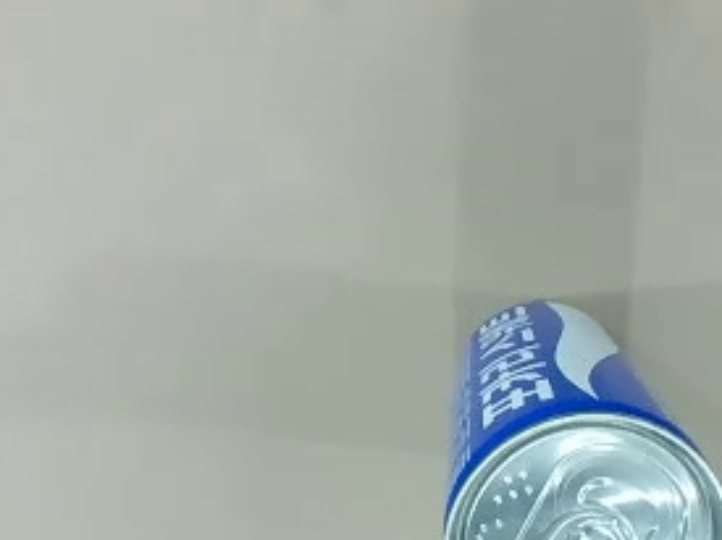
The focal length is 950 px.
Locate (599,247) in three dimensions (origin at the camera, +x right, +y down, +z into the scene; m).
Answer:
(0.071, -0.007, 0.280)

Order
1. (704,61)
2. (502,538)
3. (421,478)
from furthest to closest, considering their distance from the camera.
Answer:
(421,478)
(704,61)
(502,538)

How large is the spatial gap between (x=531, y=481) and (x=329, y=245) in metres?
0.143

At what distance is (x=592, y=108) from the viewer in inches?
10.84

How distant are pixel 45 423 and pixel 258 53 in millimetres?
139

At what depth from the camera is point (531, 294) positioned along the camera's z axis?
0.931 feet

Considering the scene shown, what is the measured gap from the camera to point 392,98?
0.283 metres

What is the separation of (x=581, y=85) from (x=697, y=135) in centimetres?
3.8

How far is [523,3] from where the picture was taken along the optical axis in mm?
275

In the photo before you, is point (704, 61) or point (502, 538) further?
point (704, 61)

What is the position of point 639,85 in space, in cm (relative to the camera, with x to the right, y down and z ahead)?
(8.1, -5.7, 27.3)

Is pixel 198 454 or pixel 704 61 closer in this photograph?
pixel 704 61

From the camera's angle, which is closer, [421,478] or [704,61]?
[704,61]

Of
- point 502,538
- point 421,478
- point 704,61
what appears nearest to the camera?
point 502,538

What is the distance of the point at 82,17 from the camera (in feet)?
0.957

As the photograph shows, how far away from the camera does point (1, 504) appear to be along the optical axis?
0.315m

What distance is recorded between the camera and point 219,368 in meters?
0.299

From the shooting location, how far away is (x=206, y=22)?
28.7cm

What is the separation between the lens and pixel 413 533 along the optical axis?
29.7 centimetres

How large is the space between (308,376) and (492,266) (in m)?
0.066

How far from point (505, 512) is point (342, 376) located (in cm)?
13.7

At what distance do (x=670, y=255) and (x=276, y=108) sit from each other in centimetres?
12.7

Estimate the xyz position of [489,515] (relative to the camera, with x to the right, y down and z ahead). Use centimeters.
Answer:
(2.2, 4.3, 16.1)
